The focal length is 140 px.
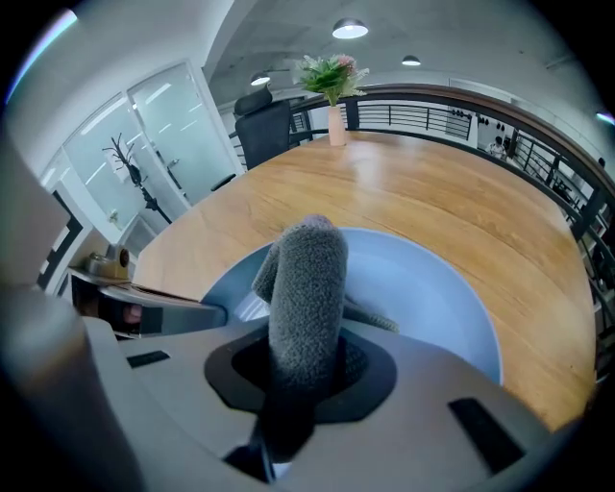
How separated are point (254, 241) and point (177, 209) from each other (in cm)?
275.4

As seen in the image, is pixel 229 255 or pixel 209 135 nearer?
pixel 229 255

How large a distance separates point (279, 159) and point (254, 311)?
0.503 meters

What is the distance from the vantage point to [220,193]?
394 millimetres

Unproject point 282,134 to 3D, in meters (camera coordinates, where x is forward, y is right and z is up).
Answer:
(0.880, -0.170, 0.781)

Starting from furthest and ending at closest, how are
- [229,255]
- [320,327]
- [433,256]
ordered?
[229,255]
[433,256]
[320,327]

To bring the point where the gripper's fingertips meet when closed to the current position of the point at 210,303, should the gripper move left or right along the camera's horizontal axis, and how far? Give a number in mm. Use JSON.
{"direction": "left", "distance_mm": 86}

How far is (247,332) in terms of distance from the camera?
0.068m

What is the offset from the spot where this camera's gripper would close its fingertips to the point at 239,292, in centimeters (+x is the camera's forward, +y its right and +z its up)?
(2.8, -6.1, 0.4)

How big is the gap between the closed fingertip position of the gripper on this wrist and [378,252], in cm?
8.7

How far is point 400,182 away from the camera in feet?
0.744

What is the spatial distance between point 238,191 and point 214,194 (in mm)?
123

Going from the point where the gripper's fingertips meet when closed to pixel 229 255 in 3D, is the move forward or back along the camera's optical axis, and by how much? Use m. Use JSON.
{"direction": "forward", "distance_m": 0.095}

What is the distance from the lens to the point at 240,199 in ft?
1.041

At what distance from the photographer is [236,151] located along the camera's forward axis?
82.09 inches

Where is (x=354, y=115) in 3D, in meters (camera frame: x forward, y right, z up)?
(0.620, 0.257, 0.701)

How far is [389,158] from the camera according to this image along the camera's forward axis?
30.2cm

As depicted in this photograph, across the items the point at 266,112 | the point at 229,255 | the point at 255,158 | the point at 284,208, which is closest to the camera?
the point at 229,255

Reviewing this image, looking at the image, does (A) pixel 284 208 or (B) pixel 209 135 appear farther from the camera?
(B) pixel 209 135

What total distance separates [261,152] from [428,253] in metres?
1.260

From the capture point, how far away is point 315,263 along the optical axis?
0.221 feet

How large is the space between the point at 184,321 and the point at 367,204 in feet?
0.826

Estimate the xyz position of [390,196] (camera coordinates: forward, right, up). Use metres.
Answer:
(0.206, 0.133, 0.075)

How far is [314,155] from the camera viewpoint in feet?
1.344

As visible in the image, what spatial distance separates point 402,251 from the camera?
11.1 centimetres

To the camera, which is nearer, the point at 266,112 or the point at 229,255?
the point at 229,255

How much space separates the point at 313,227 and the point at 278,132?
3.777 ft
